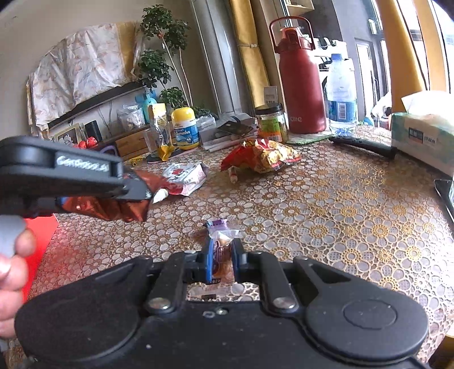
**Question:** Does the red-yellow packet @ [262, 155] have a width larger than 90 millimeters?
(A) Yes
(B) No
**Answer:** (B)

**Question:** How much distance lies between the red flask @ [300, 77] and the red-yellow packet @ [262, 155], point to point?
(A) 482 millimeters
(B) 268 millimeters
**Answer:** (B)

**Question:** How far from the camera would you say the red flask @ [300, 77] is?
(A) 1597 millimeters
(B) 396 millimeters
(C) 796 millimeters
**Answer:** (B)

